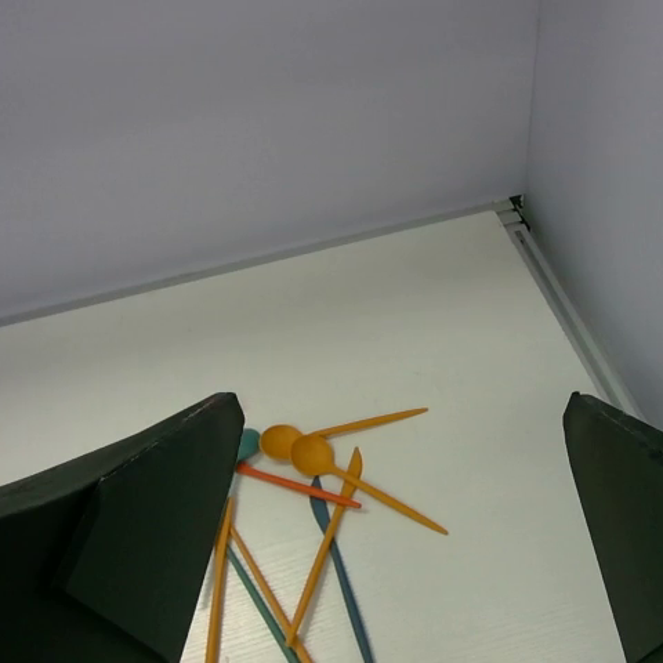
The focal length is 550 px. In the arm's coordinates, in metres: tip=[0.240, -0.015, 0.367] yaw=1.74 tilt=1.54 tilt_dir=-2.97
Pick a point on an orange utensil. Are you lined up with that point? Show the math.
Orange utensil: pixel (322, 493)
Spot straight below the gripper: (446, 646)
Gap right in the image ~ -0.111 m
Gap up in the image ~ 0.128 m
Image right, in the arm's axes = (cos(yaw), sin(yaw)) = (cos(1.74), sin(1.74)) = (-0.168, 0.986)
Image up, in the arm's axes = (-sin(yaw), cos(yaw)) = (-0.986, -0.168)
Move = gap right * image right + gap up * image up = -0.111 * (-0.168, 0.986) + 0.128 * (-0.986, -0.168) = (-0.108, -0.131) m
Target = tip + move = (0.240, -0.015) + (-0.108, -0.131) = (0.132, -0.146) m
Distance to move = sqrt((-0.108)**2 + (-0.131)**2) = 0.170 m
Lined up (within 0.02 m)? 0.170 >= 0.02, so no
